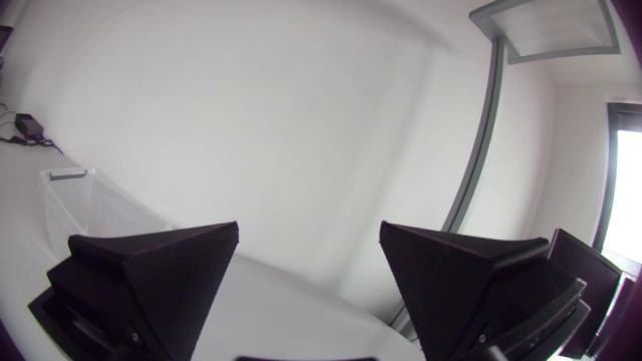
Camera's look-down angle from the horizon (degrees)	4 degrees
